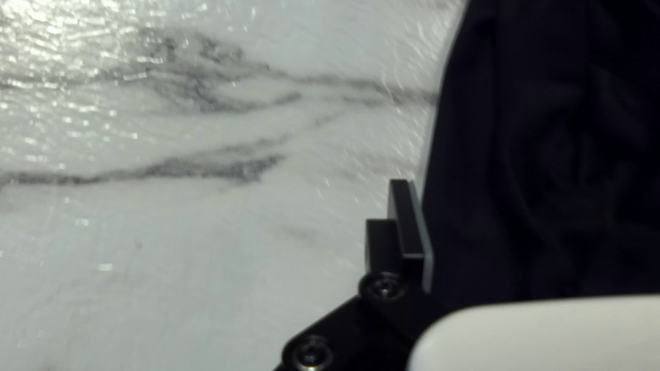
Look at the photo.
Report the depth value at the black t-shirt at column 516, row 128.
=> Approx. 233 millimeters
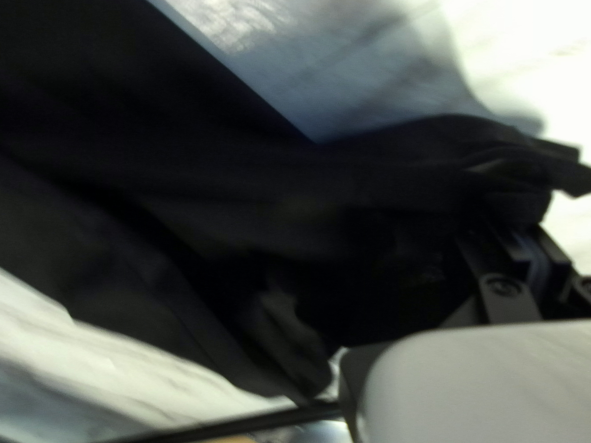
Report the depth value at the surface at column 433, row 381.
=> Approx. 68 millimeters
